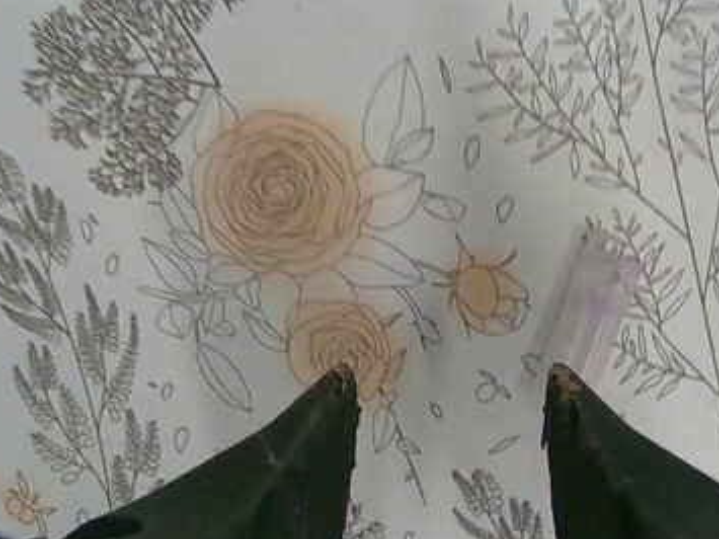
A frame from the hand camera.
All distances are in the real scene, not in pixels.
Find the distance between the point at <248, 286> and the point at <665, 517>. Answer: Roughly 13.9 centimeters.
Can you tell how far the point at <256, 383> is from the camera? Answer: Roughly 20.6 centimeters.
Please tell me the depth of the point at <665, 517> as seen from the camera. Answer: Roughly 7.6 centimeters.
what's the real distance the point at <256, 383> to the point at <478, 359> Answer: Roughly 5.7 centimeters.
Range to the point at <478, 359>? Answer: Roughly 19.5 centimeters.
what is distance of the point at <122, 110> to the camera Answer: Roughly 19.9 centimeters.
The point at <638, 412> — depth? Answer: Roughly 19.0 centimeters.
Is the point at <359, 503> in excess of 10 centimeters from the lens? (yes/no) Answer: Yes.
